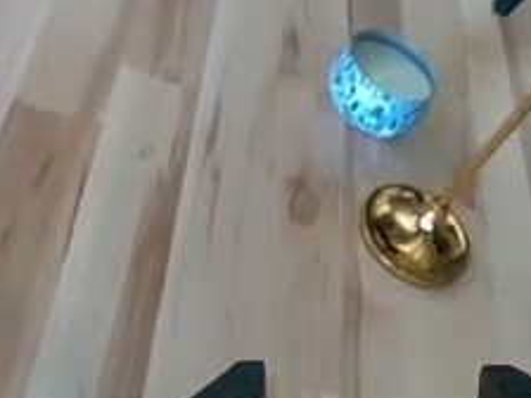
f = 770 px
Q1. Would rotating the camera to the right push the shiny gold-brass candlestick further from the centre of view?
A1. No.

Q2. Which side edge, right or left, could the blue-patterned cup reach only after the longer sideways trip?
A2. Left.

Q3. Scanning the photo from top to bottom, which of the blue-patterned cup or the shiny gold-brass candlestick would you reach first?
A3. The blue-patterned cup.

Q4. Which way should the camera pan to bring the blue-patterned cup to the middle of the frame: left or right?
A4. Right.

